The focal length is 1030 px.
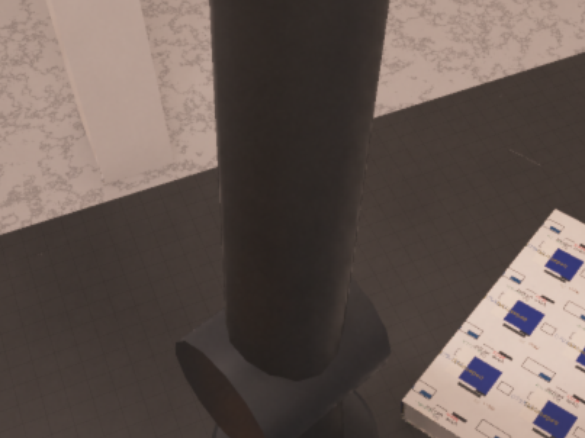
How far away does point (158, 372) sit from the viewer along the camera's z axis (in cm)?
89.1

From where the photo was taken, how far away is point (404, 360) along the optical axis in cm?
88.0

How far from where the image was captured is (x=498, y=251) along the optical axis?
947 mm

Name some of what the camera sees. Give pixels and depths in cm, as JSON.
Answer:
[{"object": "book", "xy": [563, 366], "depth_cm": 83.2}]

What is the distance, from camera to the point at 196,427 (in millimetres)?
855

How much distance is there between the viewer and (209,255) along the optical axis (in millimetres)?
966

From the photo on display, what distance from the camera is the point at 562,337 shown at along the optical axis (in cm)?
85.0

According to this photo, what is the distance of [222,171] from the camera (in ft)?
1.669

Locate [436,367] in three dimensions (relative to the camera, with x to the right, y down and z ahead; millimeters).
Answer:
(117, 122, 841)

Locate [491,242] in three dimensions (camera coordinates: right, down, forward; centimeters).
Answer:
(18.6, 2.3, 95.4)

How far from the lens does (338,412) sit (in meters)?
0.742
